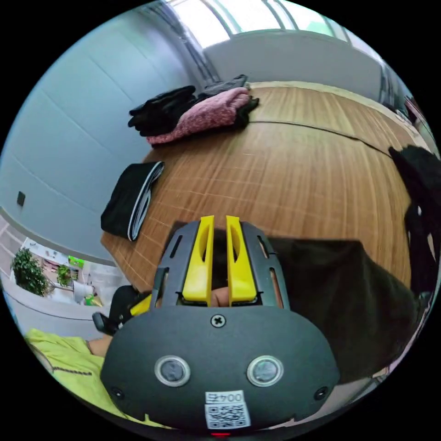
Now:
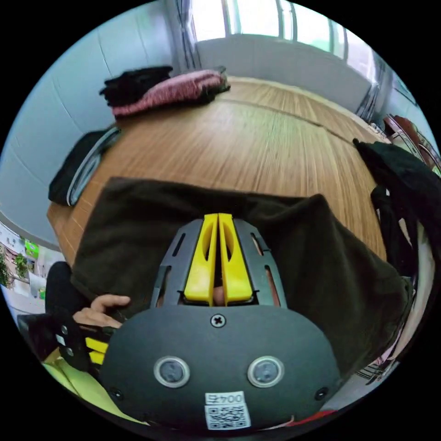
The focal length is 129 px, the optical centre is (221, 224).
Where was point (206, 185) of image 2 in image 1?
[265, 232]
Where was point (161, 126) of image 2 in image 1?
[205, 160]
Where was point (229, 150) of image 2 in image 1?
[280, 191]
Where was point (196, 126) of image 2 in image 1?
[241, 160]
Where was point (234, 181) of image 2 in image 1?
[288, 227]
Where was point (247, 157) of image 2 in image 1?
[297, 198]
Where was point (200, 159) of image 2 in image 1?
[255, 203]
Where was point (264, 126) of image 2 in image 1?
[306, 153]
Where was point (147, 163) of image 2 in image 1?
[205, 206]
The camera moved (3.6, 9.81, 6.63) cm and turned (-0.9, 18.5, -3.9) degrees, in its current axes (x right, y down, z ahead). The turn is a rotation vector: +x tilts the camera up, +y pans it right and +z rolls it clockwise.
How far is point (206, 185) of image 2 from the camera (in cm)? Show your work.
Same point in image 1: (265, 232)
Lens distortion: small
With the camera's turn undone = (265, 232) rotated by (0.9, -18.5, 3.9) degrees = (221, 231)
Parallax in y = 231 - 185 = 46 px
Pixels from centre = 231 - 224 = 7 px
Depth = (focal length * move down - pixels from centre * move ahead) / parallax = (129 * 9.81 - 7 * 6.63) / 46 = (1265.49 - 46.41) / 46 = 1219.08 / 46 = 26.5 cm
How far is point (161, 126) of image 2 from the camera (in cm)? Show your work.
Same point in image 1: (205, 160)
Lens distortion: too large to triangulate
Depth ≈ 38.4 cm
